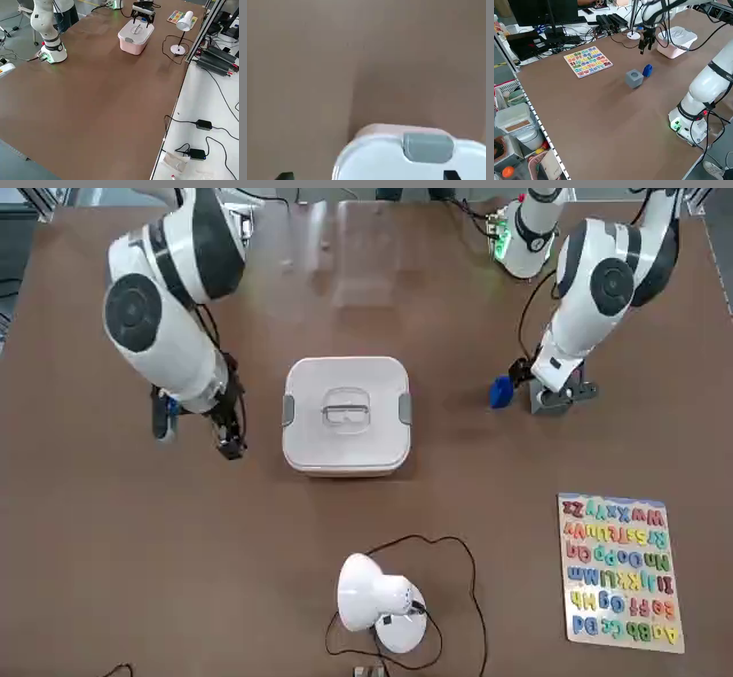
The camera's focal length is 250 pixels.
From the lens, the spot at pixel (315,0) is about forty-four centimetres away.
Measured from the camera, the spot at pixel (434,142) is thirty-one centimetres away.
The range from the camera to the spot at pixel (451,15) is forty-four centimetres.
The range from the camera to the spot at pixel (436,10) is forty-four centimetres.
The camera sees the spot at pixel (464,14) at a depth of forty-four centimetres.
